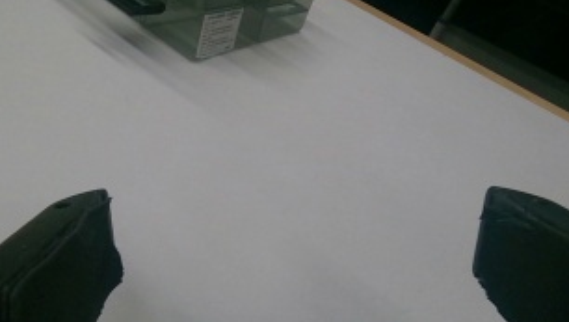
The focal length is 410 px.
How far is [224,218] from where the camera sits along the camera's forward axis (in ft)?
0.56

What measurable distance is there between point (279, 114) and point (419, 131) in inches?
4.15

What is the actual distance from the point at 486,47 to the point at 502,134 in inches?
56.99

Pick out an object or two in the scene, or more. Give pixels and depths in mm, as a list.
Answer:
- small white label (216, 34): 251 mm

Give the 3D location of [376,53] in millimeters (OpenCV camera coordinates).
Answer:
(80, -95, 365)

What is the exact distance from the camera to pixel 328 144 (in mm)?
238

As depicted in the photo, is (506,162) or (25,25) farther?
(506,162)

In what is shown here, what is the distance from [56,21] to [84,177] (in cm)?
13.1

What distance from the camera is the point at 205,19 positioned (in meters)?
0.23

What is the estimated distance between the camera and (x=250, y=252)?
0.16 m

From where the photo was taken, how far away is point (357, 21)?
1.353 feet

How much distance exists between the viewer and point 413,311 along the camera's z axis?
0.554 feet

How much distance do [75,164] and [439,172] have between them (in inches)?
8.11

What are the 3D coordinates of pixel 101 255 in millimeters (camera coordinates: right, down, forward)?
(-38, 20, 81)

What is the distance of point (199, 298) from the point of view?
0.456ft

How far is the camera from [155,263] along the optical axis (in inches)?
5.62

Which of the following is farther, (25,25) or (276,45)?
(276,45)

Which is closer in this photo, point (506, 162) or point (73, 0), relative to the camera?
point (73, 0)
